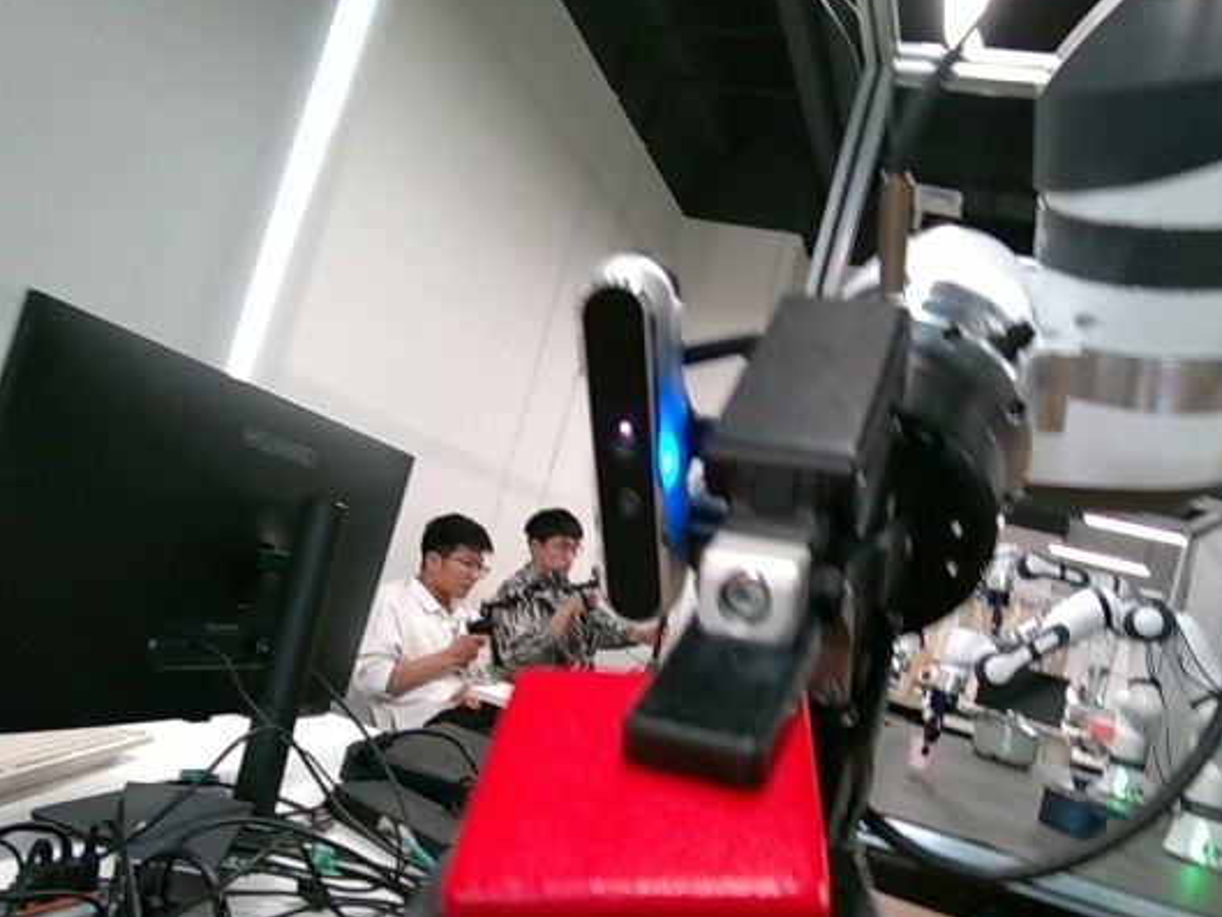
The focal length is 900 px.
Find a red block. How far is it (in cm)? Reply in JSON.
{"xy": [636, 911], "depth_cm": 11.3}
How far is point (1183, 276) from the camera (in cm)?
25.3
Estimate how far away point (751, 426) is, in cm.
16.3
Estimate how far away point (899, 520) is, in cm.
24.1
